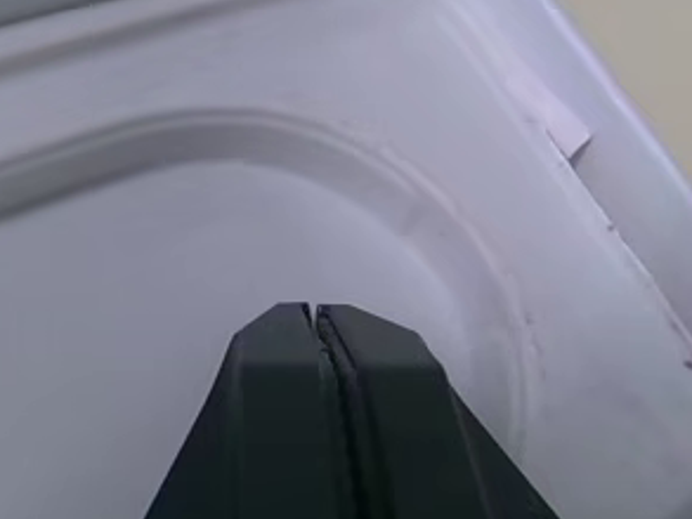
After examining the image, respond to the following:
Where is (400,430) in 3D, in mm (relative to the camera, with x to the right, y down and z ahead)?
(4, 13, 71)

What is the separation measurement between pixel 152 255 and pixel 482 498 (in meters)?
0.049

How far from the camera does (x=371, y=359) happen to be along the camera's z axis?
0.078 meters

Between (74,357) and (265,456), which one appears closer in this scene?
(265,456)

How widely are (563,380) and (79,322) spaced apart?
0.055 m

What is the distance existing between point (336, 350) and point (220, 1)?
0.190ft

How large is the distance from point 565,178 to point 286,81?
0.129 ft

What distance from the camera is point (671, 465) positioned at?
108mm

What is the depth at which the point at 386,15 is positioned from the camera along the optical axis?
130 mm

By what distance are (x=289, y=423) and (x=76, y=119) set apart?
2.01 inches

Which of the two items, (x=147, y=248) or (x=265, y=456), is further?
(x=147, y=248)

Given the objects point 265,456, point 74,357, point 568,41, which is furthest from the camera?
point 568,41

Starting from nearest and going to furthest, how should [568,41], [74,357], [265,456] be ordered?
[265,456], [74,357], [568,41]

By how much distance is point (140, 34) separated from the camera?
0.370 ft

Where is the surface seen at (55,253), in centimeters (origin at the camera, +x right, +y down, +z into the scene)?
(-3.1, -0.1, 9.7)

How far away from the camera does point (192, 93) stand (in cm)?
11.2

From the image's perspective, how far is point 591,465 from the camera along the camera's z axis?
0.106 m

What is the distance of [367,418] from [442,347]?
0.040m

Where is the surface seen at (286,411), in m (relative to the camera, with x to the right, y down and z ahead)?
(-0.005, 0.012, 0.072)

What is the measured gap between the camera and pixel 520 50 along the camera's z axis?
13.3 cm

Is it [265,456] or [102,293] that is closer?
[265,456]

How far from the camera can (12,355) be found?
0.297ft

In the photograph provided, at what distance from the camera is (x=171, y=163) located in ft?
0.356
